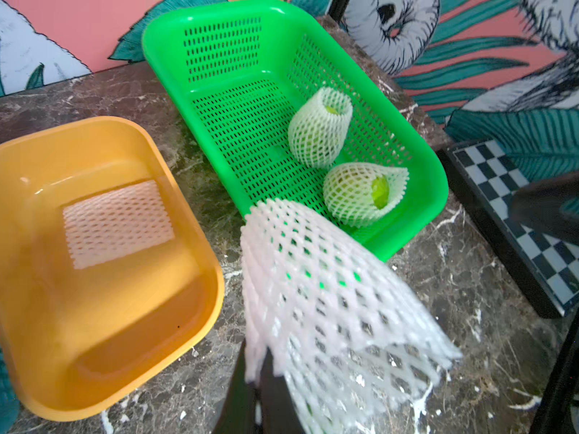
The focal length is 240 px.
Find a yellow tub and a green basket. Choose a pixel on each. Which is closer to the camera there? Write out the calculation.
Yellow tub: at (95, 326), depth: about 24.3 cm
Green basket: at (240, 59), depth: about 40.2 cm
Depths: 24.3 < 40.2
Closer: yellow tub
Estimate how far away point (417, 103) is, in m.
0.569
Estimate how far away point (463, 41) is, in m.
0.462
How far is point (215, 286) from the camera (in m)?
0.232
